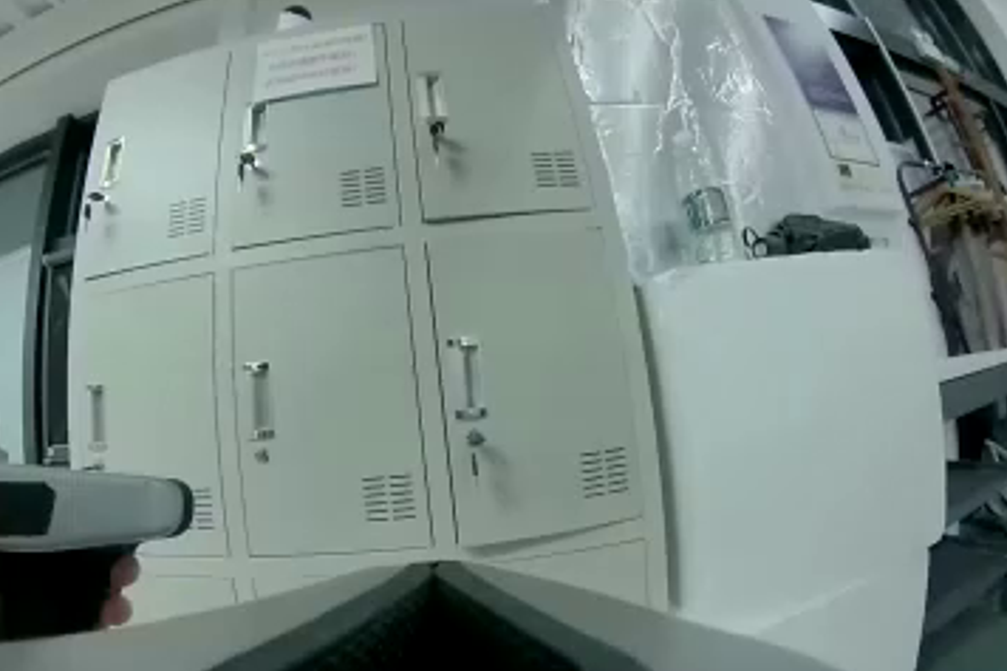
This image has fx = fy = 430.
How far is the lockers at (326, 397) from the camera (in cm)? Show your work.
Real size ≈ 40.8 cm
Endpoints: (314, 258), (340, 549)
Size in pixels = √((340 - 314)² + (549 - 258)²) = 292 px
Depth = focal length × real size / size in pixels = 430 × 40.8 / 292 = 60.1 cm
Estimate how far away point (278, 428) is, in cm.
56.3
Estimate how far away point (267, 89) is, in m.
0.628
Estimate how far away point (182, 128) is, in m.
0.621
